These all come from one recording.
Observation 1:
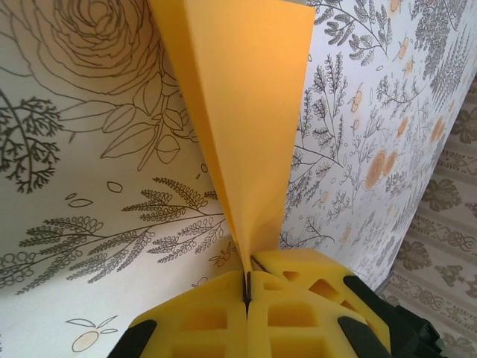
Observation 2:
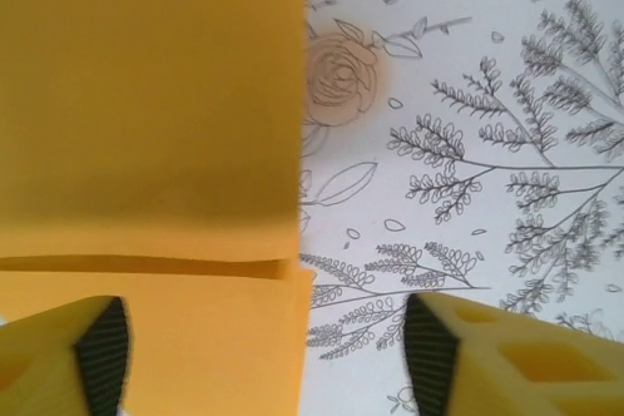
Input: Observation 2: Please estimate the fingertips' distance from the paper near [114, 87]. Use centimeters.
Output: My estimate: 6.7 centimetres.
